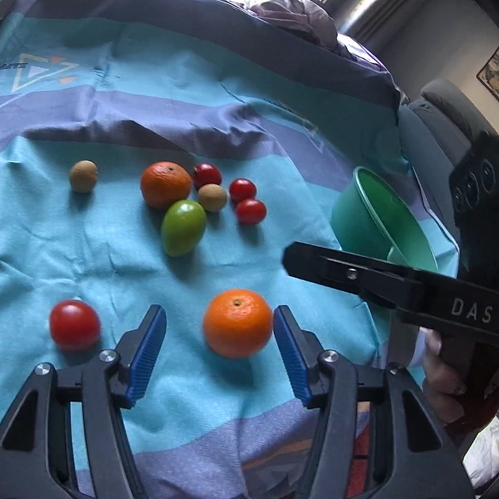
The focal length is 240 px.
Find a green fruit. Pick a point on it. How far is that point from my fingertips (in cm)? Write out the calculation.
Where the fingertips would meet: pixel (222, 312), depth ≈ 13.1 cm
Green fruit: pixel (182, 227), depth ≈ 16.5 cm
Ahead = object depth − fingertip depth = 16.5 − 13.1 = 3.4 cm
Right of the fingertips ≈ -2.8 cm
Down from the fingertips ≈ -5.2 cm
Total distance = √(ahead² + right² + down²) = √(3.4² + (-2.8)² + (-5.2)²) = 6.8 cm
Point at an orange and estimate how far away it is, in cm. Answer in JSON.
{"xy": [237, 323], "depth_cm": 13.3}
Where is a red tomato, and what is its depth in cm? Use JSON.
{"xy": [75, 325], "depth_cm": 10.4}
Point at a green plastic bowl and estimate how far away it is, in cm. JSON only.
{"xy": [381, 227], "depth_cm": 20.1}
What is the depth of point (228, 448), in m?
0.09
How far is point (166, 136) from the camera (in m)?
0.21
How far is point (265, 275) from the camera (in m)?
0.21
